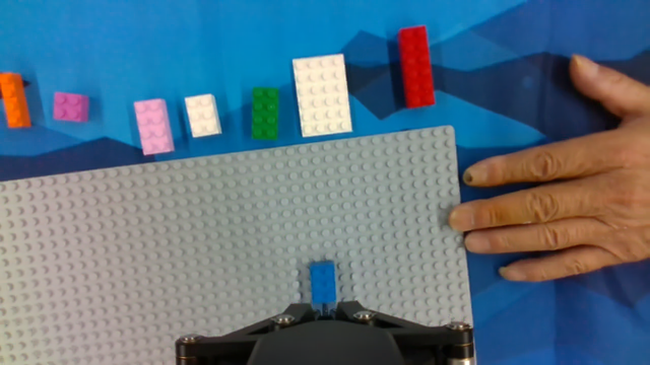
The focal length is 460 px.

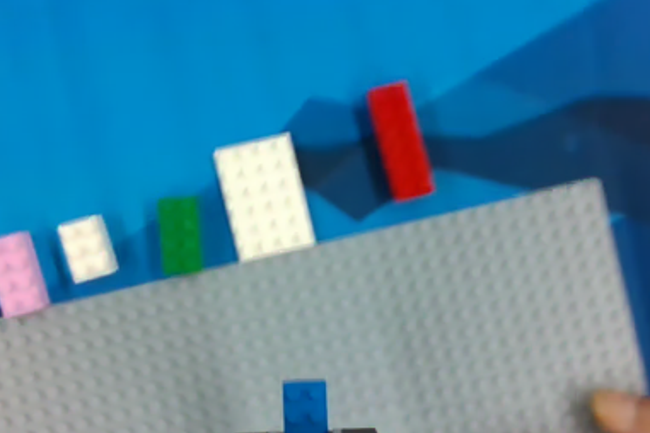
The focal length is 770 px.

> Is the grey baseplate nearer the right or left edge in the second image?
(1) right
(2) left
(1)
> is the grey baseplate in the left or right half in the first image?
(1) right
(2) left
(2)
